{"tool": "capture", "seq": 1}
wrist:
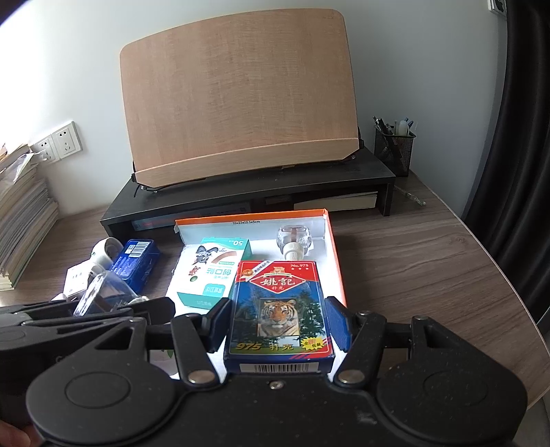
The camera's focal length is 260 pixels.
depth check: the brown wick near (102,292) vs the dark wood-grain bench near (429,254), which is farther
the dark wood-grain bench
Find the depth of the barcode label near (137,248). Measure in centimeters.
about 36.6 centimetres
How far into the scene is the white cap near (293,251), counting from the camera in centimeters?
about 33.1 centimetres
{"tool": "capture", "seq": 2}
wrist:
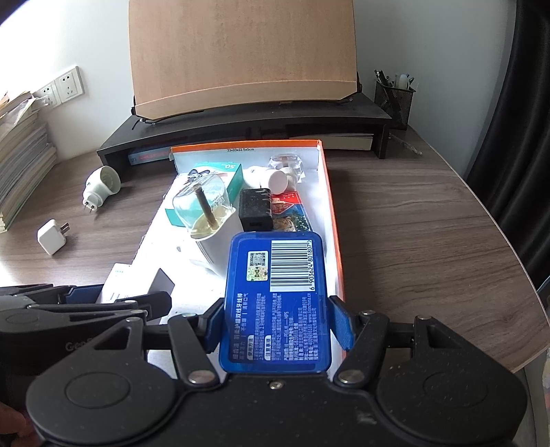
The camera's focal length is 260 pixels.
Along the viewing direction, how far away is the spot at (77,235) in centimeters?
about 31.9 centimetres
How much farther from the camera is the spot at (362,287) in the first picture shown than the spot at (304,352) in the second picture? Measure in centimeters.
20.3 centimetres
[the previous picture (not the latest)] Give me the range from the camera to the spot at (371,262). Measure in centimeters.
about 34.2 centimetres
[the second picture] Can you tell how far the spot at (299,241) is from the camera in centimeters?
about 14.4 centimetres
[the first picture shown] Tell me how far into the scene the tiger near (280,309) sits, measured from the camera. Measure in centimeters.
about 13.6 centimetres
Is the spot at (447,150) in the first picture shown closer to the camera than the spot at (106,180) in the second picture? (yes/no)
no
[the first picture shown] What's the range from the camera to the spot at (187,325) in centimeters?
about 8.6 centimetres
